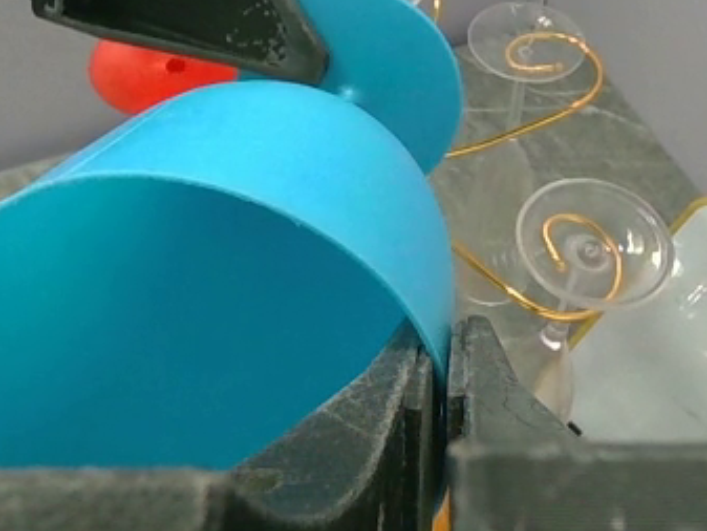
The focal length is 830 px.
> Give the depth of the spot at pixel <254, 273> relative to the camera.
19.2 cm
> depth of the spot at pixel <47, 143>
85.8 cm
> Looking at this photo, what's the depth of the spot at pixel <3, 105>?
80.6 cm
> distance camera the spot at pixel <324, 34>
26.2 cm
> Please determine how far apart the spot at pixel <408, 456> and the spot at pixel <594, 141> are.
78.7 cm
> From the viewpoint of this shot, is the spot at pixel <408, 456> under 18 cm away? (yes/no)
yes
